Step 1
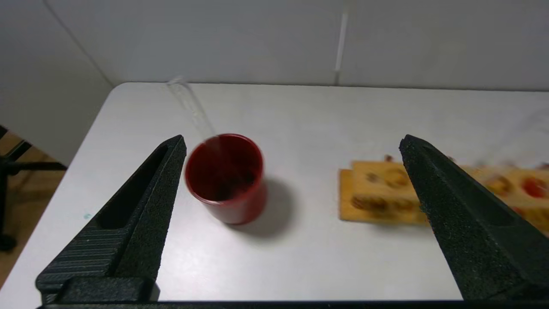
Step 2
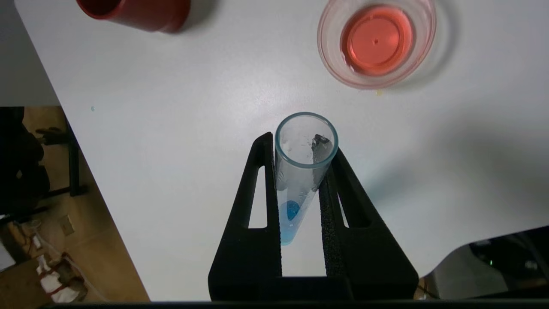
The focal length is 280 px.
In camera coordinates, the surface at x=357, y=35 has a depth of 262 millimetres.
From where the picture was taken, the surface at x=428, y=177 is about 259 millimetres away.
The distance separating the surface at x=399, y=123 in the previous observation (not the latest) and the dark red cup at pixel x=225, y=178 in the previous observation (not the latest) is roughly 263 millimetres.
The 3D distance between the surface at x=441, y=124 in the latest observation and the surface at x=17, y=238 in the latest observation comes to 2798 millimetres.
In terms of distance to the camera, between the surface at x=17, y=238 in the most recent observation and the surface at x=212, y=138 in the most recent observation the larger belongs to the surface at x=17, y=238 in the most recent observation.
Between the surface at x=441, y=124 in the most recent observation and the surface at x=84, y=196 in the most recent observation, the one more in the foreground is the surface at x=441, y=124 in the most recent observation.
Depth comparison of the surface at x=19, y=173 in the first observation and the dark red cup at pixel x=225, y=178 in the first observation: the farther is the surface at x=19, y=173 in the first observation.
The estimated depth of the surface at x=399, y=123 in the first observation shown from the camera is 406 millimetres.
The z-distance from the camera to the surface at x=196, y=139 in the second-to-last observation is 422 millimetres.
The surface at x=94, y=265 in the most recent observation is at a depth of 1886 millimetres.
